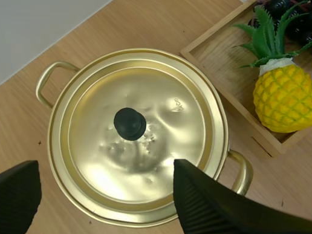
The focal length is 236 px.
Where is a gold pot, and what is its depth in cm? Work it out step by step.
Position in the image: (52, 141)
Opposite edges: (68, 199), (202, 73)
Size in pixels = sqrt((202 - 68)^2 + (199 - 73)^2) = 184 px
Real size ≈ 17.0 cm
Distance from the camera = focal length * real size / size in pixels = 236 * 17.0 / 184 = 21.8 cm
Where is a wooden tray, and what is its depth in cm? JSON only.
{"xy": [218, 57], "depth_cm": 29.7}
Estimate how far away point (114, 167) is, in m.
0.215
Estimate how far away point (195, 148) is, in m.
0.210
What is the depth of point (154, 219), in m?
0.195
